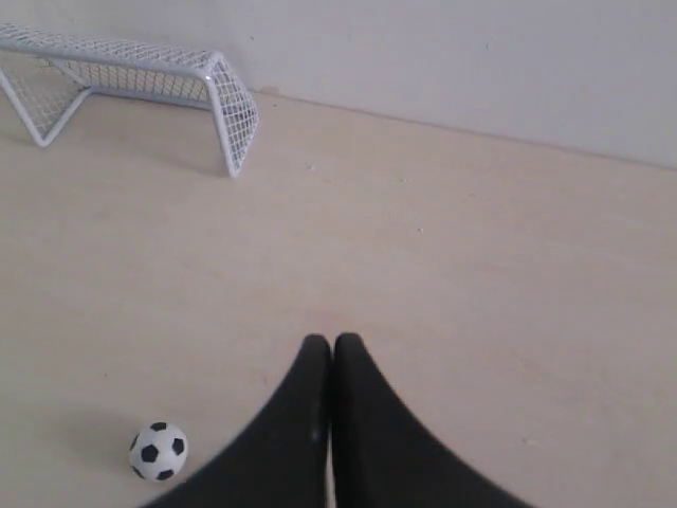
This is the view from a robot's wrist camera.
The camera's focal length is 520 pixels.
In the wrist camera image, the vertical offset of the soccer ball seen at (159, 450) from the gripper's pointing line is 0.163 m down.
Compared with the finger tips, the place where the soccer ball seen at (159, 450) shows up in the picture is lower.
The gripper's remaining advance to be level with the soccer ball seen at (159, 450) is 0.153 m.
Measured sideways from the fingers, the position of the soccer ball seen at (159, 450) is 0.106 m to the left.
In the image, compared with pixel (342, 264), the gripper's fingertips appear lower.
